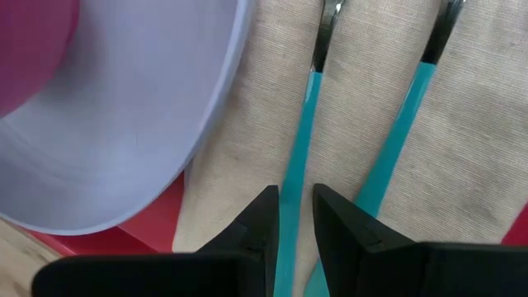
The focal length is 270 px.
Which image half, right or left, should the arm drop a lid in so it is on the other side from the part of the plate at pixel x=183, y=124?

right

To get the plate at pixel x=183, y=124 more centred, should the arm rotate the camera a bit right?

no

